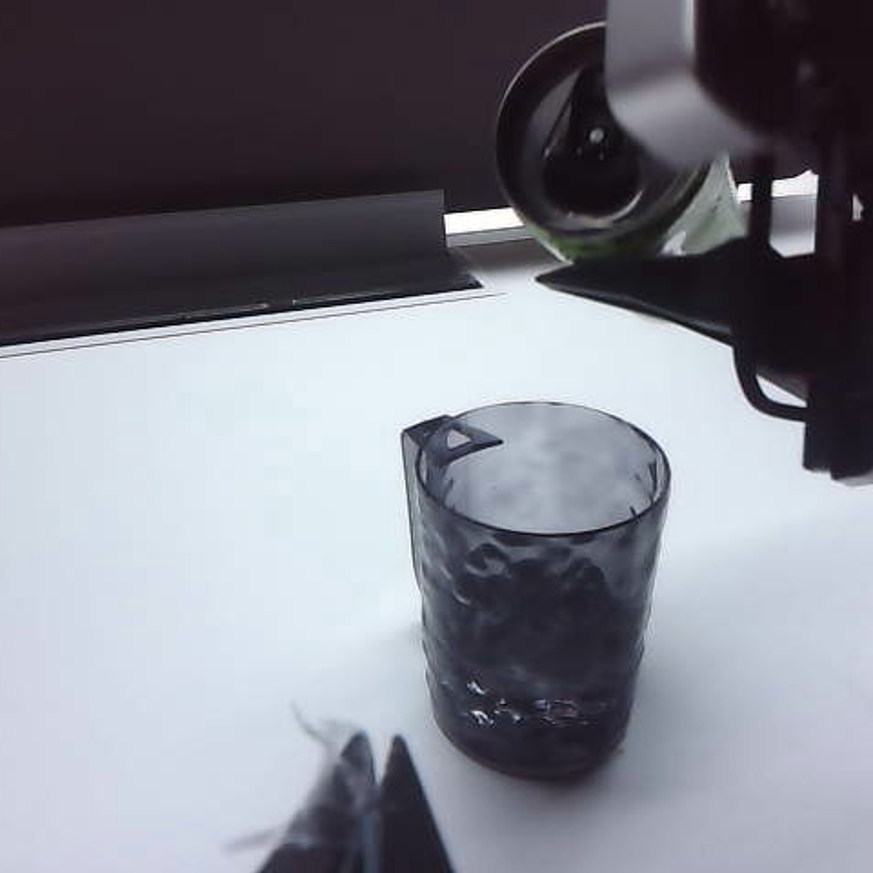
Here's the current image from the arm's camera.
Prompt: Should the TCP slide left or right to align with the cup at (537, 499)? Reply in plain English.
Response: Pretty sure it's right.

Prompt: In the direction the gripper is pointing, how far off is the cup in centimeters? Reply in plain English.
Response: 18.5 centimeters forward.

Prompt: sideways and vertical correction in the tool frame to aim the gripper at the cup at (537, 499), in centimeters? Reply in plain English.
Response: Move 3.8 centimeters right and 8.4 centimeters down.

